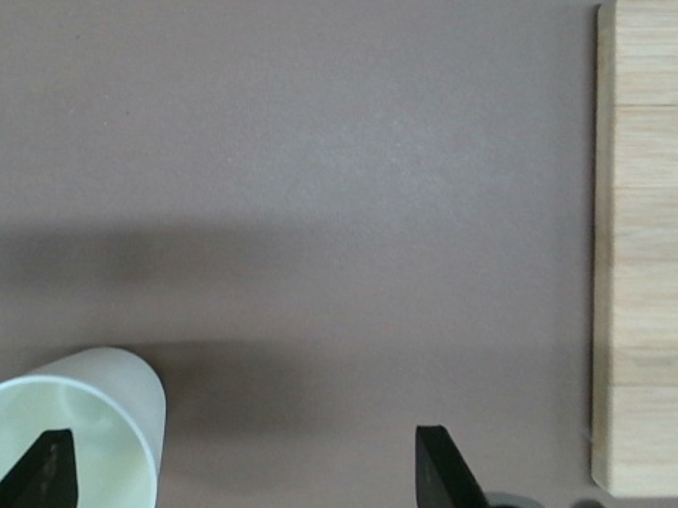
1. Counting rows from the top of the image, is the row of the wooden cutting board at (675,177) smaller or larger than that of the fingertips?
smaller
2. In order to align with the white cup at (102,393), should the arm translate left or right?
left
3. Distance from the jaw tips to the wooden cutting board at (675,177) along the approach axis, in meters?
about 0.111 meters
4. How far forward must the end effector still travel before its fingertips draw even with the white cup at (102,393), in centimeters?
about 3.3 centimeters
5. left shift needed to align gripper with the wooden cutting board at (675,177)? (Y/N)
N
